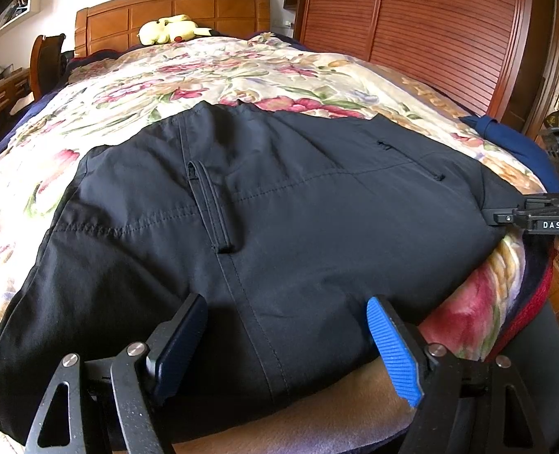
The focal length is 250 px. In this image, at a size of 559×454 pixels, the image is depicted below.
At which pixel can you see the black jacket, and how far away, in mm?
(273,214), 156 mm

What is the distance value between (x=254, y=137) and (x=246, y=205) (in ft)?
0.29

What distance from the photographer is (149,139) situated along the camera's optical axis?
20.8cm

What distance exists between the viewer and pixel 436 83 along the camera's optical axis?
2.349 ft

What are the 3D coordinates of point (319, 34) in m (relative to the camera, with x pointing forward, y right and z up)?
(1.181, 0.228, 1.151)

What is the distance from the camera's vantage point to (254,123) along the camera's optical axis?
9.36 inches

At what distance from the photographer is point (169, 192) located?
0.528 ft

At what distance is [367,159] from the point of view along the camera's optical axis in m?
0.21

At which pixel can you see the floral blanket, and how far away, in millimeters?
(210, 79), 576 millimeters

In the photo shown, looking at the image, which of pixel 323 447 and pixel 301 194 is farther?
pixel 301 194

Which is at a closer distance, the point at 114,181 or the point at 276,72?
the point at 114,181

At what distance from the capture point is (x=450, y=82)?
65.7cm

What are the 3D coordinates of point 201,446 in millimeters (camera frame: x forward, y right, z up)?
(79, -37, -99)

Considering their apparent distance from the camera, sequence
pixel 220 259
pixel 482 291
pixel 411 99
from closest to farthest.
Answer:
pixel 220 259, pixel 482 291, pixel 411 99

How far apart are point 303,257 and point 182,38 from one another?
1621 mm

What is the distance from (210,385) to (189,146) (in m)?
0.18

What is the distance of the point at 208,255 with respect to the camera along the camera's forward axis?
13.4 cm

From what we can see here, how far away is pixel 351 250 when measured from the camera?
0.14 meters

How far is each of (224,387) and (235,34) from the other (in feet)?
6.30
